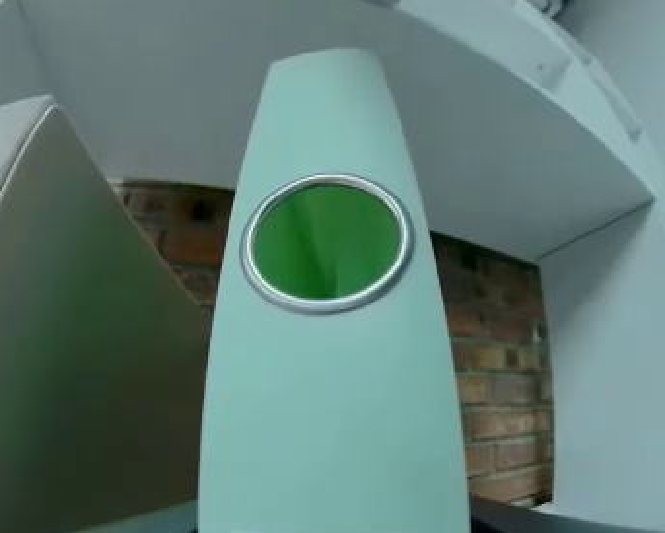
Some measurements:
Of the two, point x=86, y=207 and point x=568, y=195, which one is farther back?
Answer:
Point x=568, y=195.
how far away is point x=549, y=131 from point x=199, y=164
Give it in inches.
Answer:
14.5 in.
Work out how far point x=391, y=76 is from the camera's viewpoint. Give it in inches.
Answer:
9.2 in.
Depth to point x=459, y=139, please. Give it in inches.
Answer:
11.2 in.
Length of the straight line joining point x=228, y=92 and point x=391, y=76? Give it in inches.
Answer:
5.5 in.
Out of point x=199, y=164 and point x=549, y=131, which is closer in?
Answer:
Point x=549, y=131.
